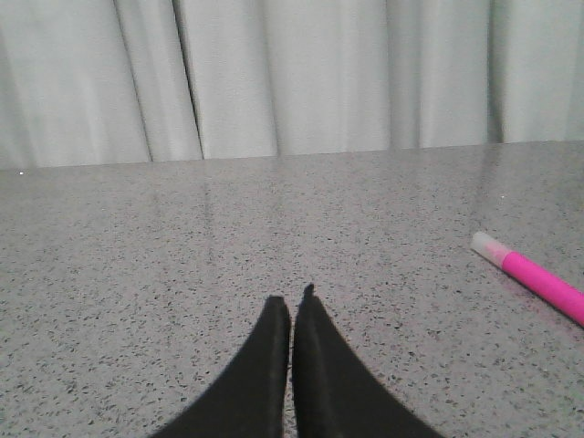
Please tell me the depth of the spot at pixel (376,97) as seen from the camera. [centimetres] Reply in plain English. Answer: The estimated depth of the spot at pixel (376,97) from the camera is 58.9 centimetres.
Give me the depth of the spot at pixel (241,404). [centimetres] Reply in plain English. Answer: In camera coordinates, the spot at pixel (241,404) has a depth of 6.8 centimetres.
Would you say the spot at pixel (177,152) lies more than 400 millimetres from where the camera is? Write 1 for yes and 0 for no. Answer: 1
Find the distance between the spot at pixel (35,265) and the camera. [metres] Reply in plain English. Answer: Seen from the camera, the spot at pixel (35,265) lies at a depth of 0.367 metres.
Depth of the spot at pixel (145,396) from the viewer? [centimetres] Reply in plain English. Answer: The distance between the lens and the spot at pixel (145,396) is 22.5 centimetres.
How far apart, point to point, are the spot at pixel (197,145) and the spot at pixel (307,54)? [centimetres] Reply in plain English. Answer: The straight-line distance between the spot at pixel (197,145) and the spot at pixel (307,54) is 19.0 centimetres.
